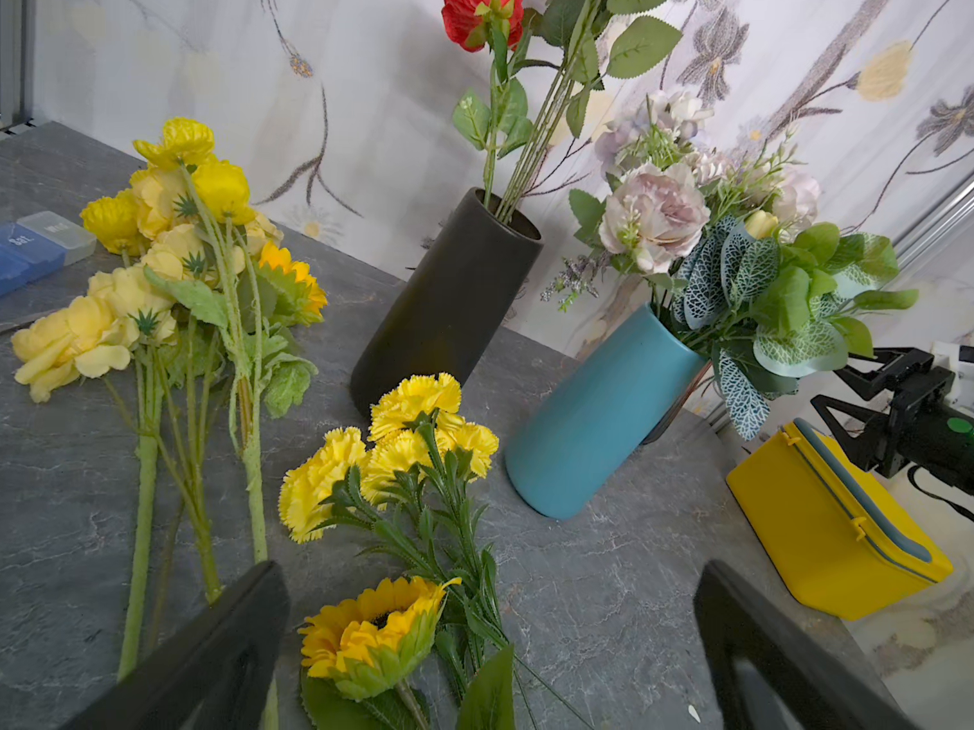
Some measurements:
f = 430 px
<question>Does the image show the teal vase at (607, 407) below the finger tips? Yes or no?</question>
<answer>No.</answer>
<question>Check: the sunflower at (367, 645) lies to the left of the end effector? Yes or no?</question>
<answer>Yes.</answer>
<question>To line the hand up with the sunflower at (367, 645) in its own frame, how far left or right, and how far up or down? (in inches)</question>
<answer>Shift 2.4 inches left and 5.5 inches down.</answer>
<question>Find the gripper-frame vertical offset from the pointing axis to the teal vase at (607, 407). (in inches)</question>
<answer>Move 5.1 inches down.</answer>
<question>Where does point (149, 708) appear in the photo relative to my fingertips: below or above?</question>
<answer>Point (149, 708) appears below the fingertips in the photo.</answer>
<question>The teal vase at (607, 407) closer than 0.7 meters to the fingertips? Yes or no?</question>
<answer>Yes.</answer>
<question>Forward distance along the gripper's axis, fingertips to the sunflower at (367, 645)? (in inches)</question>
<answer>2.6 inches more.</answer>
